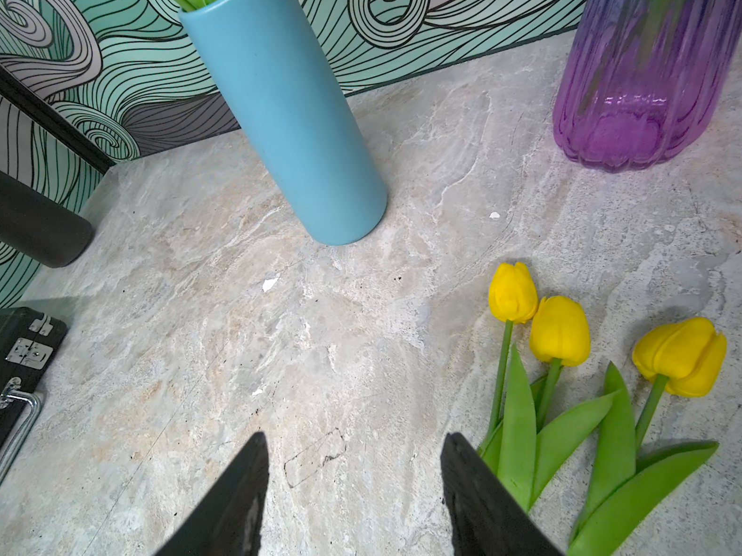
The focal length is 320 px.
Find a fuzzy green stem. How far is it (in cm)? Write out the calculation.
Position in the image: (661, 380)
Edge pixels: (635, 440), (663, 375)
Span in pixels = √((663 - 635)² + (440 - 375)²) = 71 px
Real span ≈ 4.1 cm
Depth = focal length · real span / span in pixels = 320 · 4.1 / 71 = 18.5 cm
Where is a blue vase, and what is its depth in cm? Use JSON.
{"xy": [250, 32], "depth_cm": 20.3}
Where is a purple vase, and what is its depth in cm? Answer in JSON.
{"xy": [655, 40], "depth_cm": 20.8}
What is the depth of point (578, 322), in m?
0.213
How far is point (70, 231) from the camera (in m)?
0.565
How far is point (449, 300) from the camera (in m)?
0.284
